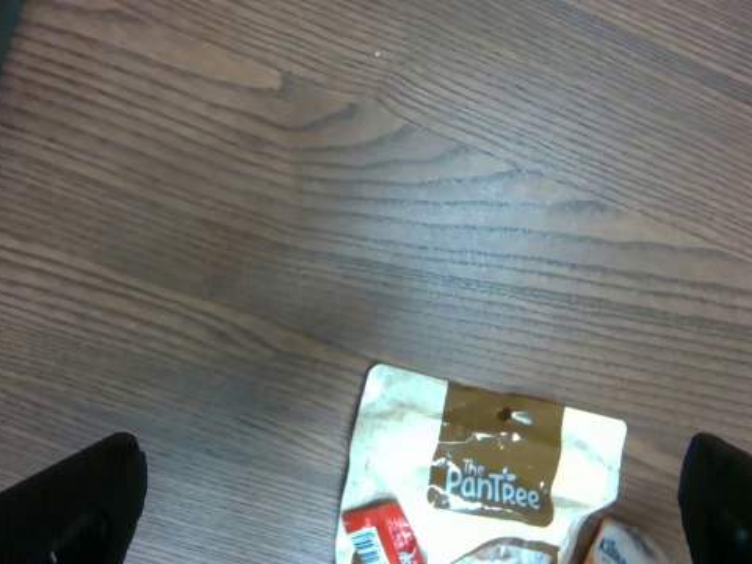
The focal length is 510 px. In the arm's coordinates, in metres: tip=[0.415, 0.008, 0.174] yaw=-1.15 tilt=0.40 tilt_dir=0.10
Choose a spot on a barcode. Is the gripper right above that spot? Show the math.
Barcode: at (365, 541)
Where the gripper would land: (360, 320)
Offset right in the image ~ 0.002 m
Offset up in the image ~ -0.114 m
Image right, in the arm's axes = (cos(yaw), sin(yaw)) = (cos(-1.15), sin(-1.15)) = (0.408, -0.913)
Image up, in the arm's axes = (-sin(yaw), cos(yaw)) = (0.913, 0.408)
Move = offset right * image right + offset up * image up = 0.002 * (0.408, -0.913) + (-0.114) * (0.913, 0.408) = (-0.103, -0.048) m
Target = tip + move = (0.415, 0.008) + (-0.103, -0.048) = (0.312, -0.040) m
Length of the move = sqrt((-0.103)**2 + (-0.048)**2) = 0.114 m
Lined up (within 0.02 m)? 0.114 >= 0.02, so no
